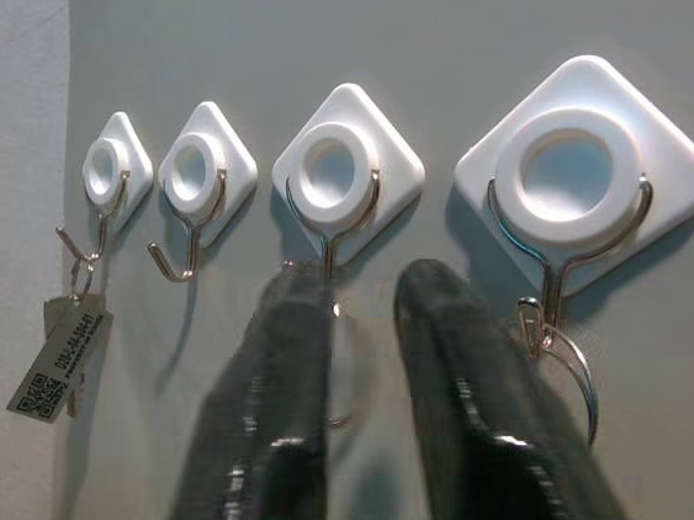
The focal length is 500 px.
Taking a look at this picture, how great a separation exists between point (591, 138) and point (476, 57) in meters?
0.036

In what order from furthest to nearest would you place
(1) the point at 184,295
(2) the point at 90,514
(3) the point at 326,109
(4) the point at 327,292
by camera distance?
(2) the point at 90,514 → (1) the point at 184,295 → (3) the point at 326,109 → (4) the point at 327,292

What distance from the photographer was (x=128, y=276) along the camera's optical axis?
0.220 m

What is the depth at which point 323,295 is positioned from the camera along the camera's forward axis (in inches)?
3.52

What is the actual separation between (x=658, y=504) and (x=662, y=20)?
0.098 meters

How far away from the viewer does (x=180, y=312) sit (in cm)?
19.8

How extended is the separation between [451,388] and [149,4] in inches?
8.29

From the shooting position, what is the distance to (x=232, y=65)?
0.583 feet

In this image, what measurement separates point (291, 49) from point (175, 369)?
128 millimetres

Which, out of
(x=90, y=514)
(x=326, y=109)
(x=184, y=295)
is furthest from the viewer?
(x=90, y=514)

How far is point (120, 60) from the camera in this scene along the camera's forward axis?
0.221 meters

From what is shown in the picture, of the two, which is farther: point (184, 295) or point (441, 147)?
point (184, 295)

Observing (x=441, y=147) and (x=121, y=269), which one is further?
(x=121, y=269)

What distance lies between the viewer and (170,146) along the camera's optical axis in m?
0.197

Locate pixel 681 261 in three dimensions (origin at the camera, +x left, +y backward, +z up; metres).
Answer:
(-0.067, -0.103, 0.000)

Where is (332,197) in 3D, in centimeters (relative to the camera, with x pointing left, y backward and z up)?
(0.4, -14.5, 1.8)

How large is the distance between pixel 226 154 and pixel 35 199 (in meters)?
0.178

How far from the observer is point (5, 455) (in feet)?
1.015

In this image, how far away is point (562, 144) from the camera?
111 mm

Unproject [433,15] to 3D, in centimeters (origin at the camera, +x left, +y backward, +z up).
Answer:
(-2.3, -13.2, 6.5)

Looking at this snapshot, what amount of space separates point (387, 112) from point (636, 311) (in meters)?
0.078

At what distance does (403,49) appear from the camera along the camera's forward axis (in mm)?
136

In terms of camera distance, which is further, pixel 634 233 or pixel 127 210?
pixel 127 210
